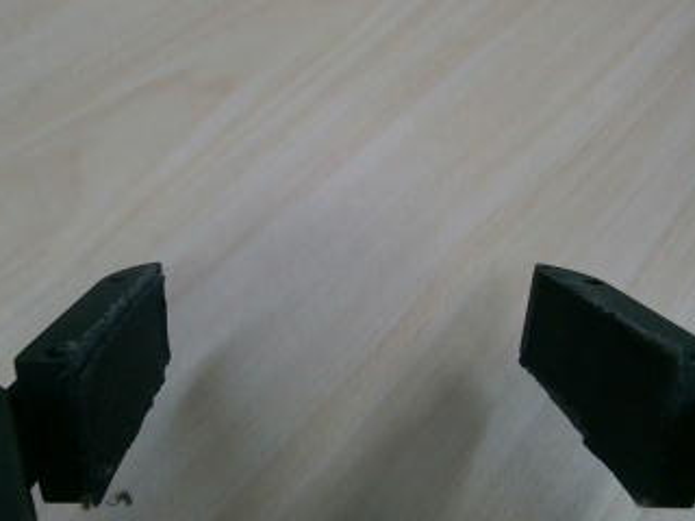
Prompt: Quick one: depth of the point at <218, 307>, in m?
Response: 0.124

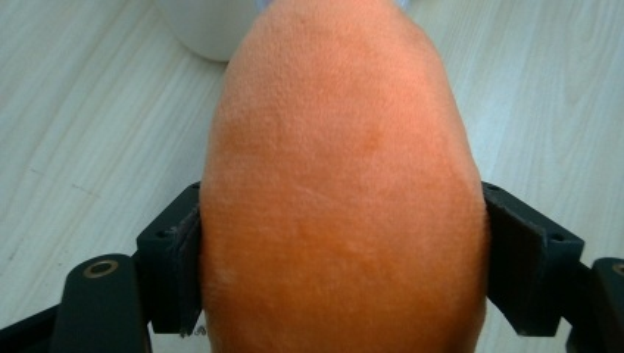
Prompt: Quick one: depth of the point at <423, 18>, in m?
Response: 0.222

